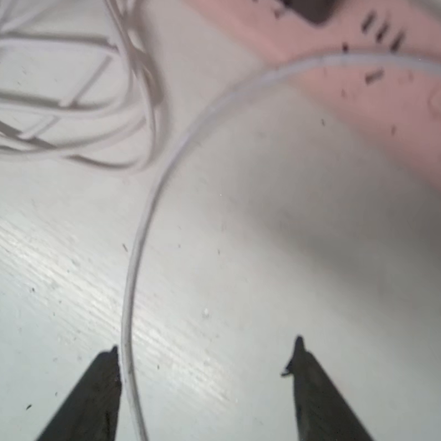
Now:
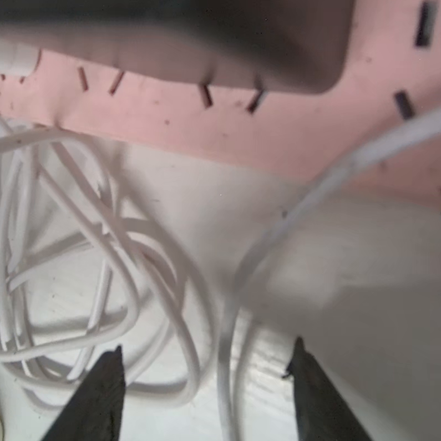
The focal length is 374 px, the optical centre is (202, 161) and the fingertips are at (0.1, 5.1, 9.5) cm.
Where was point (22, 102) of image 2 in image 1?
out of view
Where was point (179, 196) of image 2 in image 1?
[179, 47]
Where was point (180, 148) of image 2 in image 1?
[221, 14]
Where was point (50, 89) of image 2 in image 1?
out of view
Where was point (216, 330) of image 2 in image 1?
[167, 140]
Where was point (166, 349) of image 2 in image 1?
[125, 140]
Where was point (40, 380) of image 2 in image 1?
out of view
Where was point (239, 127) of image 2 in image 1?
[267, 21]
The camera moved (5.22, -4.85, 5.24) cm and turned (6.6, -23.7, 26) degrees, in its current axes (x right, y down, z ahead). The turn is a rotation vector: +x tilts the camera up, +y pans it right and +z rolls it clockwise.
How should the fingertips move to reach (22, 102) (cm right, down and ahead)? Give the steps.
Same point in image 1: out of view, so can't triangulate
Estimated depth ≈ 12.5 cm
Right of the camera ≈ -6.0 cm
Down from the camera ≈ -1.8 cm
From the fingertips = (right, down, depth) - fingertips = (-6.0, -1.8, 12.5) - (0.1, 5.1, 9.5) = (-6.1, -6.9, 3.0) cm
Between the fingers? no
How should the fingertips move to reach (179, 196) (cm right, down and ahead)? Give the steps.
Same point in image 1: (179, 47)
Lens distortion: small, but non-square pixels can throw off triangulation
Estimated depth ≈ 12.7 cm
Right of the camera = (x - centre x) · depth / focal length = (179 - 202) · 12.7 / 374 = -0.8 cm
Down from the camera = (y - centre y) · depth / focal length = (196 - 161) · 12.7 / 374 = 1.2 cm
From the fingertips = (right, down, depth) - fingertips = (-0.8, 1.2, 12.7) - (0.1, 5.1, 9.5) = (-0.9, -3.9, 3.2) cm
Between the fingers? no
